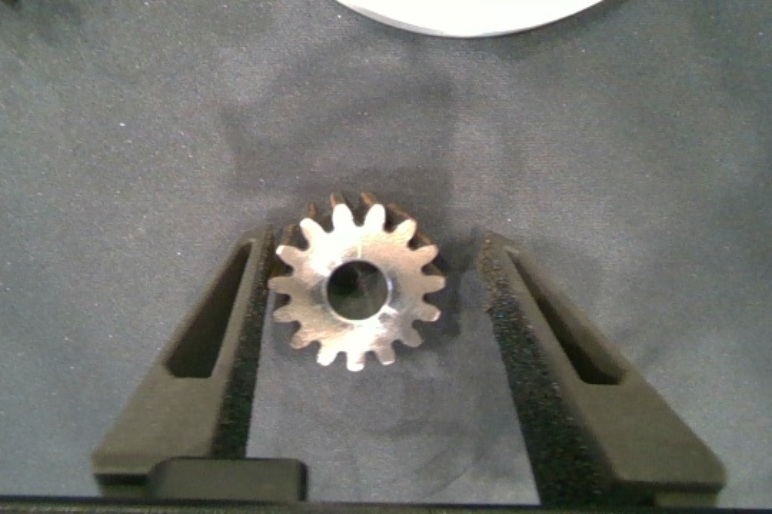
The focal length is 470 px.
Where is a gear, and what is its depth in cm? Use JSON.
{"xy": [358, 283], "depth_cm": 12.4}
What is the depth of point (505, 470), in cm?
15.7
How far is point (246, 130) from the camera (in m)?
0.122
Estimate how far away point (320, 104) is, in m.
0.122
